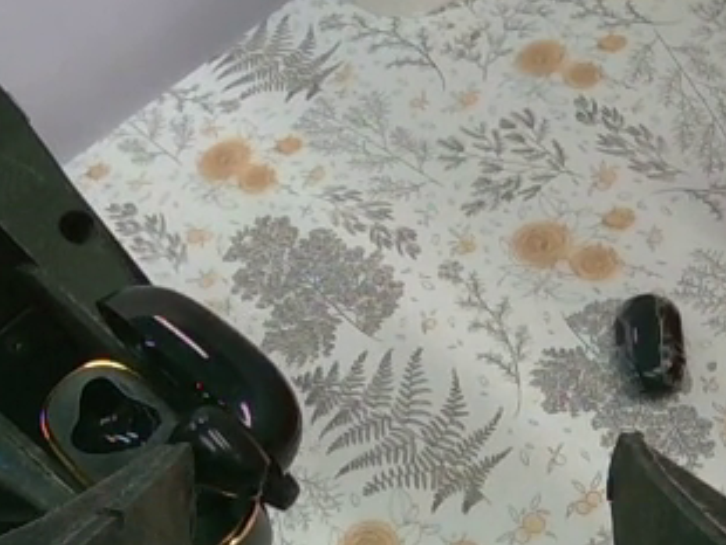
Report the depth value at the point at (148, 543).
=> 122 millimeters
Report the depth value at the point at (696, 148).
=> 635 millimeters
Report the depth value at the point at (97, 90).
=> 859 millimeters
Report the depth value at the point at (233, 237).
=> 711 millimeters
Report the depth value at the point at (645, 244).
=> 602 millimeters
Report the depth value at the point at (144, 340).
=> 180 millimeters
